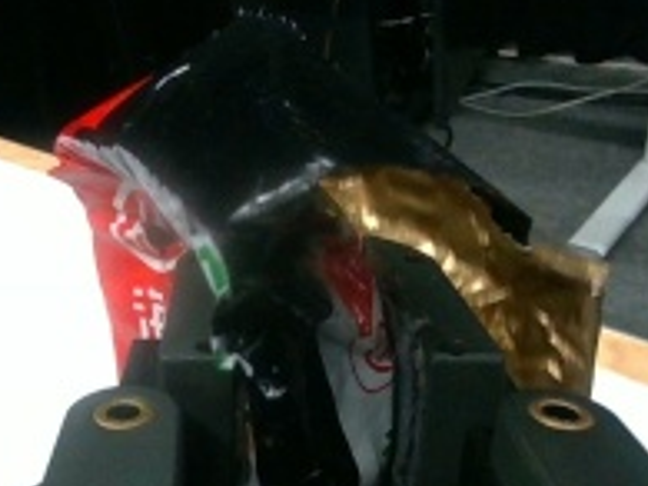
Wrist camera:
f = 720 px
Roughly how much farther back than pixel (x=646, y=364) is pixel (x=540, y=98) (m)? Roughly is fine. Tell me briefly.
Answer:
Roughly 1.6 m farther from the camera.
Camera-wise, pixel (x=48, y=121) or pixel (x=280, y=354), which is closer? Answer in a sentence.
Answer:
The nearer one is pixel (x=280, y=354).
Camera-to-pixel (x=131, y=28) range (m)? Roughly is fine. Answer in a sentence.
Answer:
The camera is 1.6 m from pixel (x=131, y=28).
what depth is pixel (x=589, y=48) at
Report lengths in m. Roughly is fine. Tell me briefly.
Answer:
Approximately 2.1 m.
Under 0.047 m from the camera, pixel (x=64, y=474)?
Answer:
no
